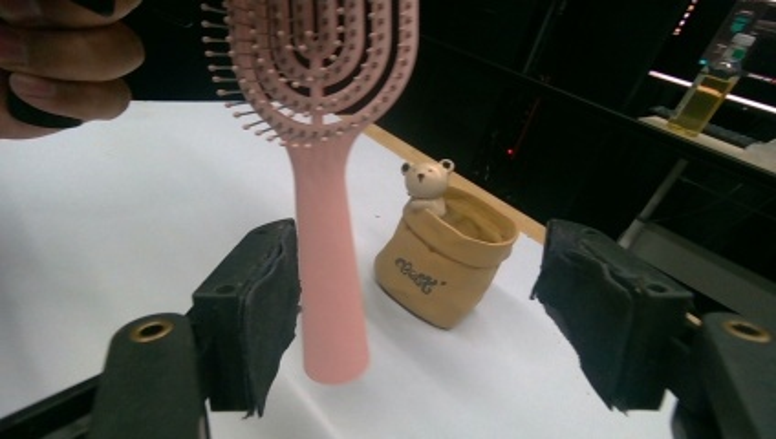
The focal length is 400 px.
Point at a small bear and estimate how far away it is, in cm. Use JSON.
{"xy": [427, 176], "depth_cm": 24.8}
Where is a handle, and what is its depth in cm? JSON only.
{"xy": [332, 308], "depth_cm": 16.5}
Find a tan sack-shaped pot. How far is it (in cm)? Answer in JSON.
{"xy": [438, 260], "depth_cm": 25.4}
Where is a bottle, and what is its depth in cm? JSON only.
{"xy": [714, 81], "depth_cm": 97.9}
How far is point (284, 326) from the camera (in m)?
0.086
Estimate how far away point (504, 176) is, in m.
1.899
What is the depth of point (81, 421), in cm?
5.5
